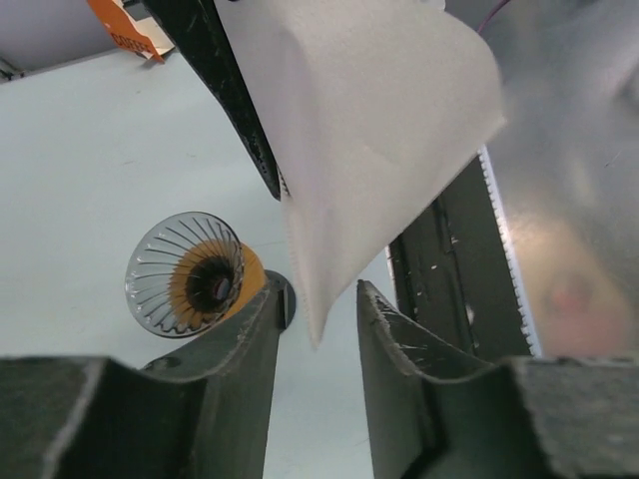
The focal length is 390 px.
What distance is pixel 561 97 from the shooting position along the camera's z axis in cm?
52.1

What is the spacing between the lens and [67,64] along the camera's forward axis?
75.2 cm

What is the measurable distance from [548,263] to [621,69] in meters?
0.29

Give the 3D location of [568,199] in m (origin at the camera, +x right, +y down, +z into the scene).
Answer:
(0.304, -0.054, 0.479)

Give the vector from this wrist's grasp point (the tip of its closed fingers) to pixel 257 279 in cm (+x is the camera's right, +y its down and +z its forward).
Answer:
(-6.1, 1.9, 22.6)

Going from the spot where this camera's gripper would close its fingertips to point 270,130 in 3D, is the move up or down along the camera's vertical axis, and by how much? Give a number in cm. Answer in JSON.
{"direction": "up", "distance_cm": 5.3}

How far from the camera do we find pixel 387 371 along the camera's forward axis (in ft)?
0.28

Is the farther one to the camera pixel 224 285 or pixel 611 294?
pixel 611 294

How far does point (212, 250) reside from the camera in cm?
38.0

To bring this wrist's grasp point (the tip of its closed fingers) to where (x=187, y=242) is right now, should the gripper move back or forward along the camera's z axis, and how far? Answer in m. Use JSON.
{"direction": "forward", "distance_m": 0.221}

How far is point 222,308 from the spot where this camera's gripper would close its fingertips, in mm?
195

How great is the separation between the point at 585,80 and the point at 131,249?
68.8 centimetres

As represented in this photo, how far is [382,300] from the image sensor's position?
0.12 meters

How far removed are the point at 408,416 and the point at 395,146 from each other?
7.7 centimetres

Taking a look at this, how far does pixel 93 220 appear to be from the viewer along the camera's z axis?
621mm

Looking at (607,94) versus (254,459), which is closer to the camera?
(254,459)

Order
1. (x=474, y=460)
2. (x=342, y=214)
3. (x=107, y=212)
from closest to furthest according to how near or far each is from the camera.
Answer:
1. (x=474, y=460)
2. (x=342, y=214)
3. (x=107, y=212)

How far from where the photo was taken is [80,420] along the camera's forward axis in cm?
3.4

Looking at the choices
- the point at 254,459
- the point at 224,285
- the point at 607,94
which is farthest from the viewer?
the point at 607,94

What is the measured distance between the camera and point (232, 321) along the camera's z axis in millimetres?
103

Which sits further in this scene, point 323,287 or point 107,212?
point 107,212

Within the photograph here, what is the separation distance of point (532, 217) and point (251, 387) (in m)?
0.48

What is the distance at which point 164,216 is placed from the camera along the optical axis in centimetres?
59.5

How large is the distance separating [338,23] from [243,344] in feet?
0.28

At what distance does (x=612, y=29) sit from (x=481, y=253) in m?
0.38

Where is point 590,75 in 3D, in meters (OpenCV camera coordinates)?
(0.362, -0.226, 0.522)

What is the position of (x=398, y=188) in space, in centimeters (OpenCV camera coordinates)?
(2.4, -1.7, 12.1)
